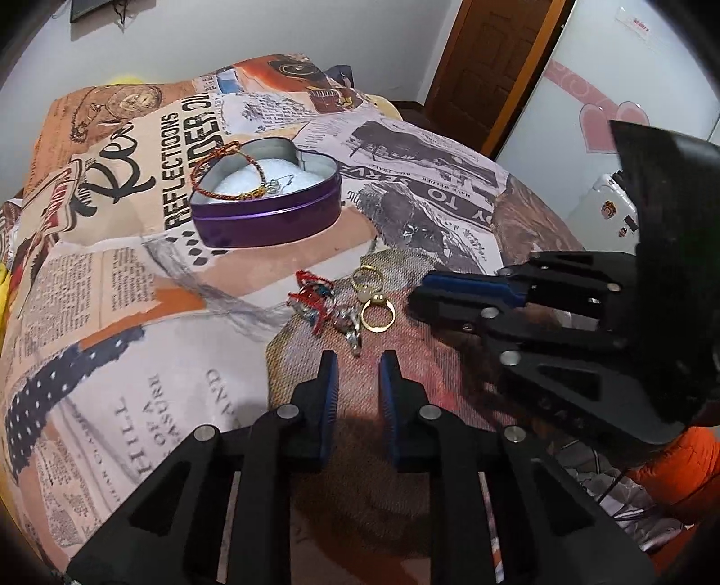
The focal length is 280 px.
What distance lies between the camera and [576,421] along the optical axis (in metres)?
0.06

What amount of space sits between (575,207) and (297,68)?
3.224ft

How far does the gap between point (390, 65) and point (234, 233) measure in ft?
6.63

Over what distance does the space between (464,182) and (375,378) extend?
0.671 feet

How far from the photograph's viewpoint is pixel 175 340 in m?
0.10

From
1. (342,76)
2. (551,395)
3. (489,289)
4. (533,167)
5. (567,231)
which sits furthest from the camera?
(342,76)

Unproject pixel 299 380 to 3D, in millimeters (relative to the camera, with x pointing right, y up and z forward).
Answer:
(-27, -39, 114)

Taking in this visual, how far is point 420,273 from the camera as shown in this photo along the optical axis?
173 millimetres

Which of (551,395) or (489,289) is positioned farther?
(489,289)

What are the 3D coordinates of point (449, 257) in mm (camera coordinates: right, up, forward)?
(61, 23, 184)

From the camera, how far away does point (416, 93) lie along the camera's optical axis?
5.912ft

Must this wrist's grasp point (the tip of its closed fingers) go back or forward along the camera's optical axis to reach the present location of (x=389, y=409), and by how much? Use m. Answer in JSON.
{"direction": "back", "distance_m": 0.046}

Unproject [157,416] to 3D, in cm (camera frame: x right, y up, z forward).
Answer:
(-8.0, -5.0, 7.8)

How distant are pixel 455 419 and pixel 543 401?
0.03m

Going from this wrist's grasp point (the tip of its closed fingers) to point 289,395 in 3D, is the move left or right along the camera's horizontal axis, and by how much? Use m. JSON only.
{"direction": "left", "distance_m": 0.029}

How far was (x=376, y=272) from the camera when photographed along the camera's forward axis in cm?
16.9

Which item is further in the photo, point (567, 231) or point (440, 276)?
point (567, 231)

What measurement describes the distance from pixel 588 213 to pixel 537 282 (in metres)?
0.87

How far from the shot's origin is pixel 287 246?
6.60 inches

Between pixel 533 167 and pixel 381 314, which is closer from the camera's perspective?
pixel 381 314

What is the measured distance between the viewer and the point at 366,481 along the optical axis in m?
0.09

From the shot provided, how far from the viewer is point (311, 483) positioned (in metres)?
0.08

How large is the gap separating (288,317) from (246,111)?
11.12 inches

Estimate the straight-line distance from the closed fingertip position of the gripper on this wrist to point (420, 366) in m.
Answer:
0.03

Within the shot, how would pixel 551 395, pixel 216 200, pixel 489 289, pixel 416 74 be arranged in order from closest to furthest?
pixel 551 395 → pixel 489 289 → pixel 216 200 → pixel 416 74

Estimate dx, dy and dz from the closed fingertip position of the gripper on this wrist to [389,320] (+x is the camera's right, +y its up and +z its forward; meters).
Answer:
(0.016, 0.018, 0.019)

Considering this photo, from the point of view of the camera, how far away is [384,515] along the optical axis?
7.9cm
